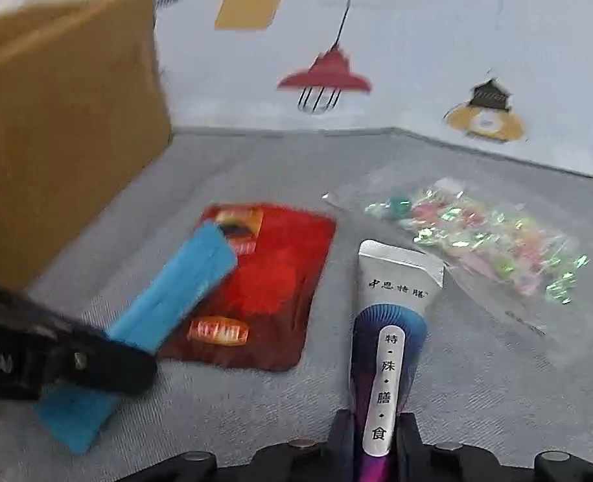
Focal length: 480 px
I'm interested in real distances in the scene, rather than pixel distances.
Please determine how far apart pixel [265, 305] and pixel [429, 196] are.
Answer: 117 millimeters
Distance, pixel [233, 347] to pixel [470, 431]?
Answer: 102 millimeters
Calculate the distance from pixel [288, 157] to pixel [549, 215].
Answer: 170 millimeters
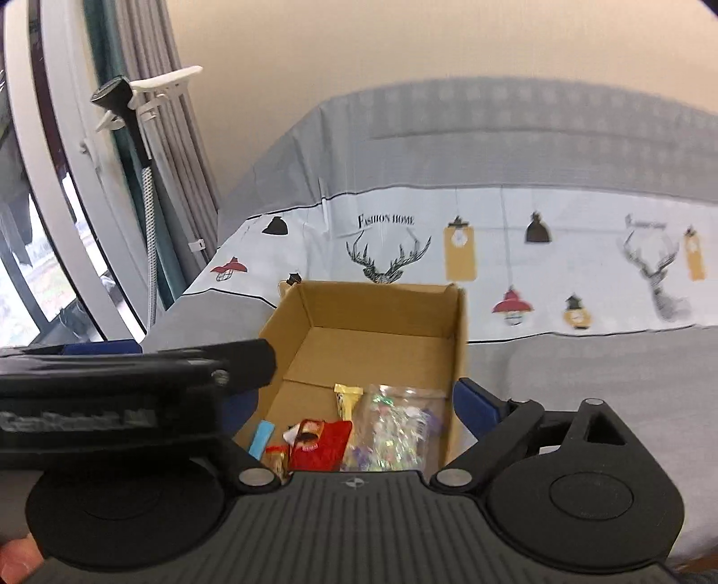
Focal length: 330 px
Please determine how far apart pixel [138, 220] and pixel [411, 145] are.
Answer: 818 millimeters
Distance, pixel [344, 20] to pixel [336, 232]?
Answer: 591 millimeters
Calculate the distance from pixel [260, 36] to pixel [300, 380].
Answer: 936 millimeters
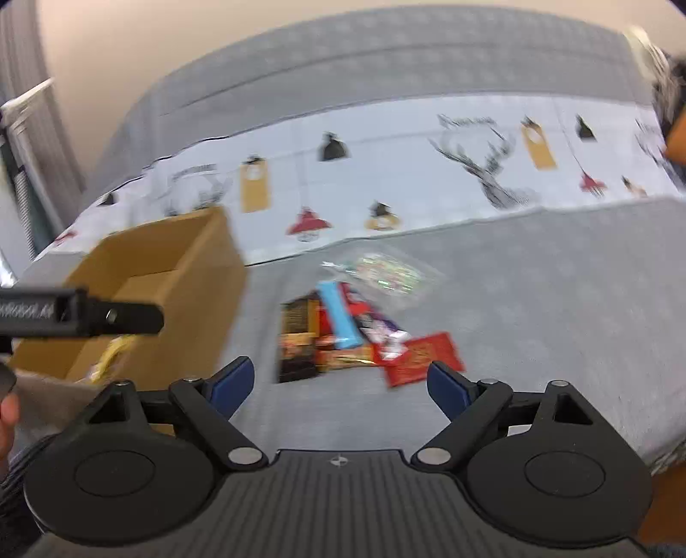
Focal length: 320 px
Please determine how far apart pixel [554, 330] and pixel [579, 144] are.
Answer: 549 millimeters
Distance, pixel [473, 447] to pixel [545, 198]?
Answer: 624 millimeters
Calculate the distance from pixel [534, 105] to pixel [299, 532].
Answer: 823 millimeters
